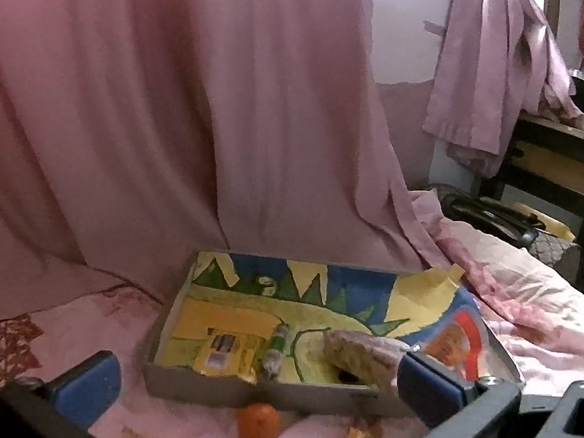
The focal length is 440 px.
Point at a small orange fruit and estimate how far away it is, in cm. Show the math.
Position in the image: (258, 424)
Edges: (237, 432), (282, 416)
Apparent span = sqrt((282 - 237)^2 + (432 - 416)^2) = 48 px
Real span: about 3.7 cm
Distance = focal length * real span / apparent span = 440 * 3.7 / 48 = 33.9 cm
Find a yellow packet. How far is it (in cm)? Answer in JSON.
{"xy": [225, 350], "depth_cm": 37.2}
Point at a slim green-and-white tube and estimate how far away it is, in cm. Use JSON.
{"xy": [277, 350], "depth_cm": 35.8}
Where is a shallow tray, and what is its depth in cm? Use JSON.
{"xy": [251, 391], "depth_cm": 34.1}
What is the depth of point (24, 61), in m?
0.36
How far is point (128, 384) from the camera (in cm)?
34.8
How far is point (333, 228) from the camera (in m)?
0.66
